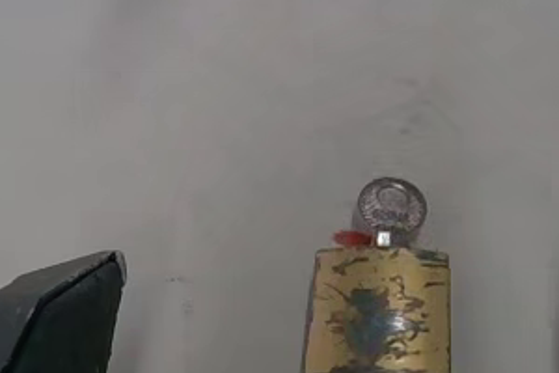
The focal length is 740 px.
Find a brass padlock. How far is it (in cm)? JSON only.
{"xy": [377, 331], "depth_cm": 11.3}
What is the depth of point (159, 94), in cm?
14.9
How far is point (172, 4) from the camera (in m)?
0.162
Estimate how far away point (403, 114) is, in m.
0.144
